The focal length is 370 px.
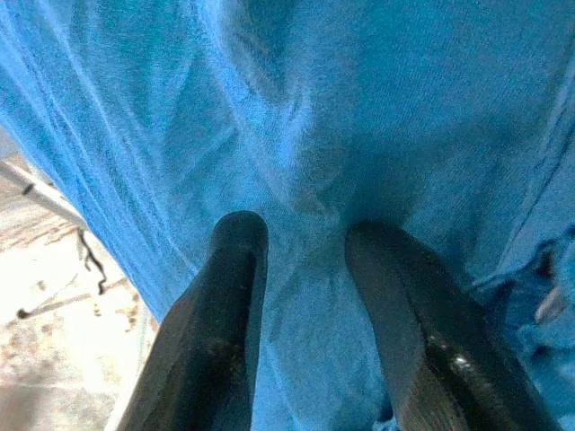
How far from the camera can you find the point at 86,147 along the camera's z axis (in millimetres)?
120

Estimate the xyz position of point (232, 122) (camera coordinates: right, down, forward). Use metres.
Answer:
(-0.015, -0.024, 0.093)

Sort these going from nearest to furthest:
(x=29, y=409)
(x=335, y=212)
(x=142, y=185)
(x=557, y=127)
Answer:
(x=557, y=127)
(x=335, y=212)
(x=142, y=185)
(x=29, y=409)

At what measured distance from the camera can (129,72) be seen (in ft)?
0.310

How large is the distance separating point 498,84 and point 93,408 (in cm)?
103.4

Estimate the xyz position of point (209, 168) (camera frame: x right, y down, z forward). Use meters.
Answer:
(-0.024, -0.014, 0.106)

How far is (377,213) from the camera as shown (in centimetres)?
9.5

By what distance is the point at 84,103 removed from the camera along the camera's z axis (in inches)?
4.26

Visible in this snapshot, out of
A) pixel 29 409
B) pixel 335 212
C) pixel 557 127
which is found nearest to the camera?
pixel 557 127

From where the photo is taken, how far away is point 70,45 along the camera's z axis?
0.093m

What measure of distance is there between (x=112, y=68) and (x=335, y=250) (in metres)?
0.077

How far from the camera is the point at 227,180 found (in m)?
0.106

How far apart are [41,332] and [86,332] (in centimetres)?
11.8

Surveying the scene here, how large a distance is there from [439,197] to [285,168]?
0.129ft

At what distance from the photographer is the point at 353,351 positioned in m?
0.130

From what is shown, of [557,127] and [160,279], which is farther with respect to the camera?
[160,279]

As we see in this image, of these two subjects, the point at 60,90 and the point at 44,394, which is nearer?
the point at 60,90

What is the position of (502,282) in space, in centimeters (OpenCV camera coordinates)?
(5.4, 1.7, 9.2)

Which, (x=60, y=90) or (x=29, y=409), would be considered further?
(x=29, y=409)

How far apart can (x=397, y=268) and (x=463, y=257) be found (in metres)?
0.034

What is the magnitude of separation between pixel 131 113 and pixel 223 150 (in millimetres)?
29

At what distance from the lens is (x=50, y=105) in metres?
0.120

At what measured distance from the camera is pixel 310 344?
5.21 inches
